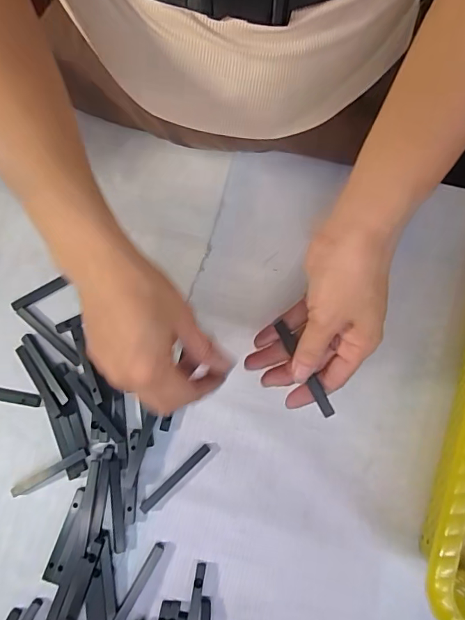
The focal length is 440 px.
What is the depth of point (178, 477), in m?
0.385
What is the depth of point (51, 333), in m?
0.408
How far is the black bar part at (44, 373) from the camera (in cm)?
39.9
